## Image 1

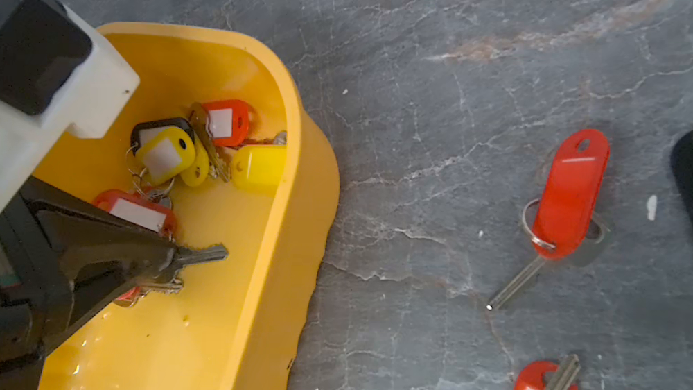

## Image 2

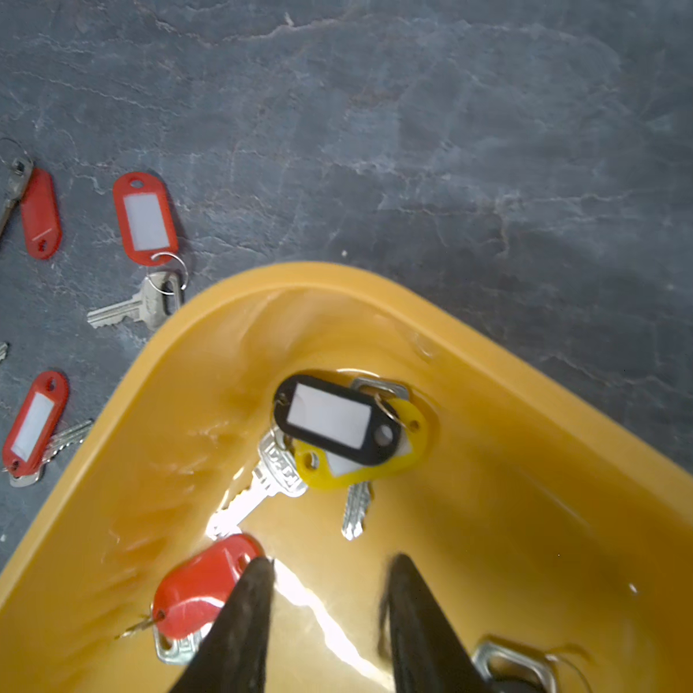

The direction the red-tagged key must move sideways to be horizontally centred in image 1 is right.
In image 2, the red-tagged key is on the left.
